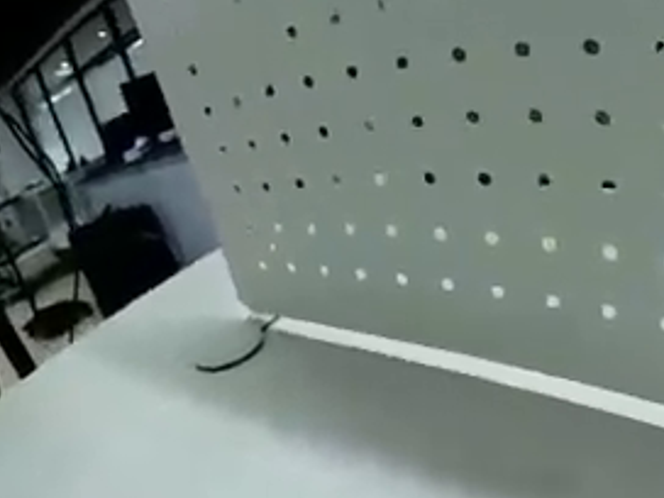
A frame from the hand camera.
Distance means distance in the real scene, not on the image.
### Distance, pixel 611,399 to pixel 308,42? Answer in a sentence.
A string stretched from pixel 611,399 to pixel 308,42 would measure 21.0cm.

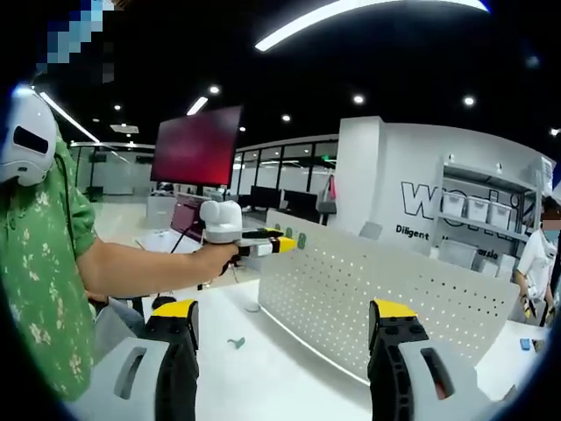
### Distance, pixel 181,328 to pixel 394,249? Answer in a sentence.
A string stretched from pixel 181,328 to pixel 394,249 would measure 35.4cm.

